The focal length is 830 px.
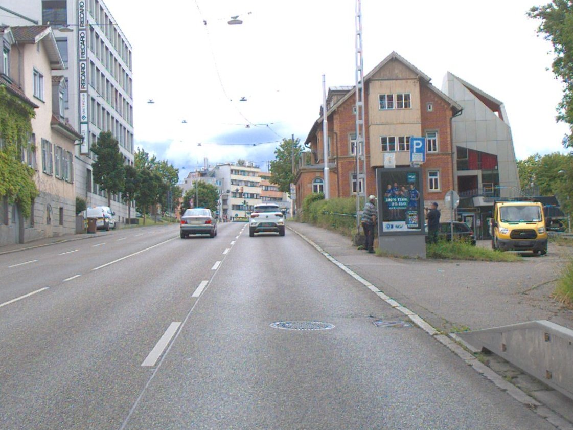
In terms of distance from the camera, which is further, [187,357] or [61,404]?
[187,357]

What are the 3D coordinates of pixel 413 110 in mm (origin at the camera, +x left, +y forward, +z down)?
(-11074, 71856, -8665)

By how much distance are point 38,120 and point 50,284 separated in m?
29.5

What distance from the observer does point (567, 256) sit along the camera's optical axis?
45.5 ft

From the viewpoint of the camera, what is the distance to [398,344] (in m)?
9.30

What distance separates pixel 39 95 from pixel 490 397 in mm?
41428

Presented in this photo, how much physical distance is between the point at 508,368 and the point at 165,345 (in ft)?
11.9

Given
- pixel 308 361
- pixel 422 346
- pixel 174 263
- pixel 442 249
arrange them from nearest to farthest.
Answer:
1. pixel 308 361
2. pixel 422 346
3. pixel 174 263
4. pixel 442 249

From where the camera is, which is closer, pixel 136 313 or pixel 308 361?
pixel 308 361

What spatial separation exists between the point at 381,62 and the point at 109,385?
218ft

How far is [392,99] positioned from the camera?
73.2 m

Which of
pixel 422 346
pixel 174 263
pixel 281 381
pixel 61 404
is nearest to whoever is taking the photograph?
pixel 61 404

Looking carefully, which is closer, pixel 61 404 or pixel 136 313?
pixel 61 404

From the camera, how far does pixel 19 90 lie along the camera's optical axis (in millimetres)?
41273

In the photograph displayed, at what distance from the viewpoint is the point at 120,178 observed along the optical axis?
75474 mm

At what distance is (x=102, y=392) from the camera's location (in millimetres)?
6707

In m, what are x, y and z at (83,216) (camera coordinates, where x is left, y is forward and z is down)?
(13.47, 54.62, 0.07)

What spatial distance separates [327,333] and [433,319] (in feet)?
5.98

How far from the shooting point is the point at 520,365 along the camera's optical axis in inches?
317

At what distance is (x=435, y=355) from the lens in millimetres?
8765

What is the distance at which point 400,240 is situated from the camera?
81.6 ft

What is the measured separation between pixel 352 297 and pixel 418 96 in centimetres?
5998

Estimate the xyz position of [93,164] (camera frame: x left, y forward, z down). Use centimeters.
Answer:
(1776, 7565, -444)
